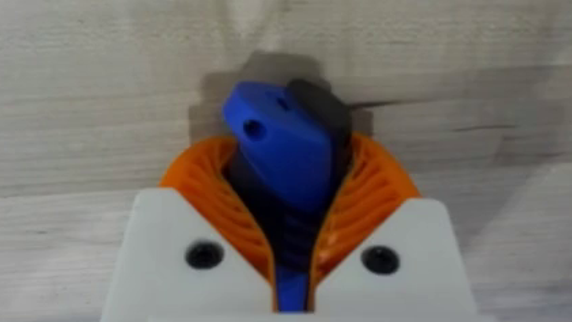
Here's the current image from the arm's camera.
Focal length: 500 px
the point at [550, 302] depth value (inches) ... 10.5
line length the point at [189, 34] to the point at [477, 117] (inches) ... 4.5
the point at [199, 280] distance from lens (inches) ... 5.0
the point at [412, 224] camera depth (inches) ... 5.4
lens-to-point at [477, 117] distance (inches) ... 7.7
the point at [189, 34] depth estimate (inches) ... 6.8
